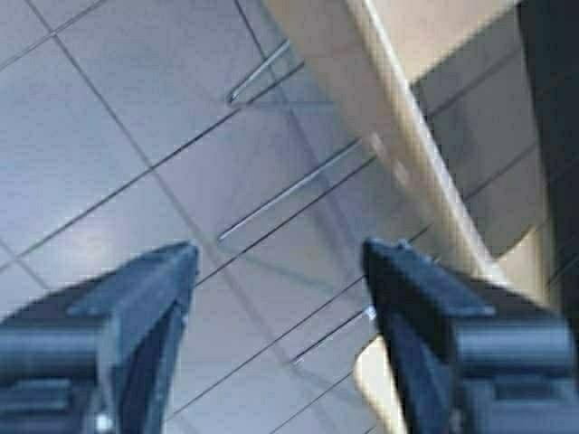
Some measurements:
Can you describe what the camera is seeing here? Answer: The view is tilted, looking at a grey tiled surface with thin metal rods or legs in front of it. A pale, wood-coloured panel or board runs diagonally across the upper right, with a dark area beside it. Two dark gripper fingers reach in from the bottom corners, and the picture is rather blurry.
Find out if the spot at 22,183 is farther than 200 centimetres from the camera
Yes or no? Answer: No.
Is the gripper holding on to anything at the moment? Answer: No, it looks empty.
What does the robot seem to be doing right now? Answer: Unclear; perhaps moving near a pale panel.
